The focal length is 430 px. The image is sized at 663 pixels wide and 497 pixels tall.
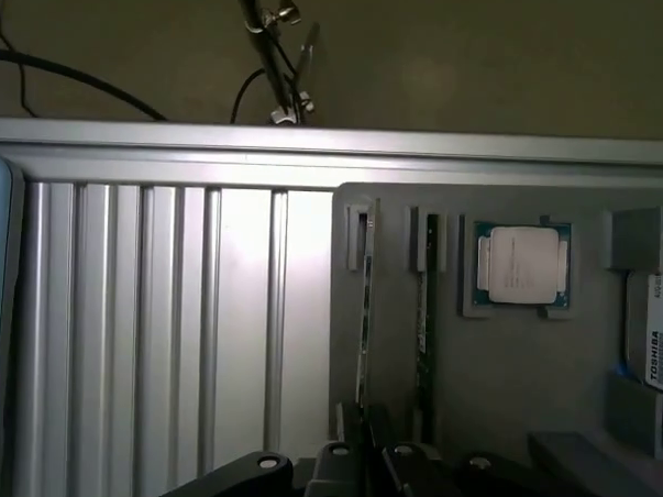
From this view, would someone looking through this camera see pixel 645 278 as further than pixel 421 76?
No

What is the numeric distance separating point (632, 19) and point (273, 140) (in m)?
1.321

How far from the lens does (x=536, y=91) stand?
1.131 meters

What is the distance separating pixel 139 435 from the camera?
258 mm

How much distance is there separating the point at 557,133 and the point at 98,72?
3.955 feet

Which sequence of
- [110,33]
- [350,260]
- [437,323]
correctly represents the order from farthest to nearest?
[110,33], [437,323], [350,260]

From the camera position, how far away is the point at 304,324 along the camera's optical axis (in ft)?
0.846

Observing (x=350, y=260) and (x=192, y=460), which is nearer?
(x=350, y=260)

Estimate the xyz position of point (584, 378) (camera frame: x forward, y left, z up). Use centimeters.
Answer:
(25.0, -14.7, -7.6)

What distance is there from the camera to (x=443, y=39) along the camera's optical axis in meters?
1.132

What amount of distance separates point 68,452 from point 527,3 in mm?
1348

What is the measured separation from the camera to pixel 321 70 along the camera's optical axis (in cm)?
112.2

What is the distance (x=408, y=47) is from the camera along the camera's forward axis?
44.48 inches

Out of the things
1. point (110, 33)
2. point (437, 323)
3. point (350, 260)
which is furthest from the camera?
point (110, 33)

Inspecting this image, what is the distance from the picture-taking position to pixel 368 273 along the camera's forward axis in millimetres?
233

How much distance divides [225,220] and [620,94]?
125.7 cm

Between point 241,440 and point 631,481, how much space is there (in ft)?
0.668

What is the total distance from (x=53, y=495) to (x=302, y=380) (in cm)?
16.7

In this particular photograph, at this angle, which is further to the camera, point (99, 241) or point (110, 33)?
point (110, 33)

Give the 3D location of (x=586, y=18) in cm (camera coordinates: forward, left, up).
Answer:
(113.9, -67.0, 60.5)

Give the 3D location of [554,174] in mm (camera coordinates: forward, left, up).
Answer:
(259, -134, 44)

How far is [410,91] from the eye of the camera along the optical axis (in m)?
1.127

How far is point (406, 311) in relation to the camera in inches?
9.80
